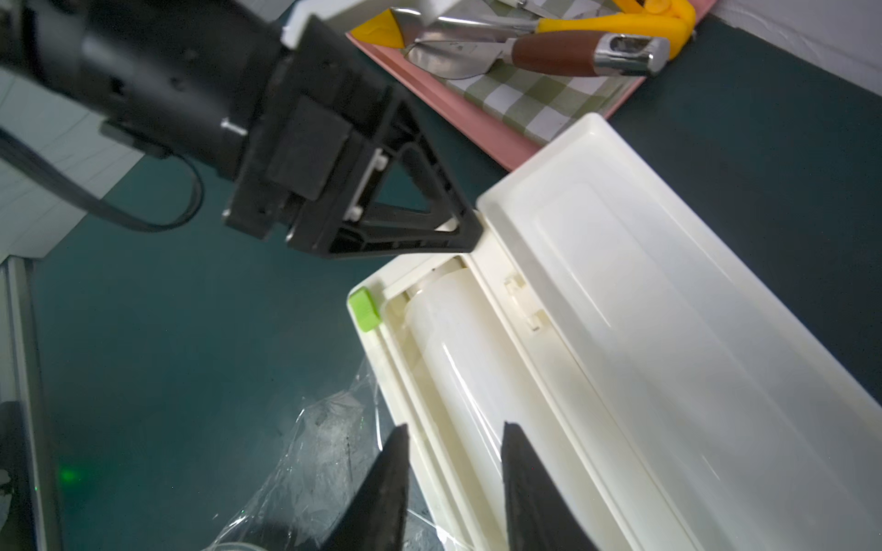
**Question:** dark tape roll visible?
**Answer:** no

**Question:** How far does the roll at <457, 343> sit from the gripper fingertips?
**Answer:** Close to 0.081 m.

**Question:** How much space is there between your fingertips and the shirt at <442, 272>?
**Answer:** I don't see the shirt anywhere in the frame.

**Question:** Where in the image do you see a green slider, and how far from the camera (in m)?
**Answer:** <363, 310>, 0.175 m

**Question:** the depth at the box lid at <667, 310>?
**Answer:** The depth is 0.144 m.

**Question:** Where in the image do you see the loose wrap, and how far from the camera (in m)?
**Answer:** <324, 453>, 0.244 m

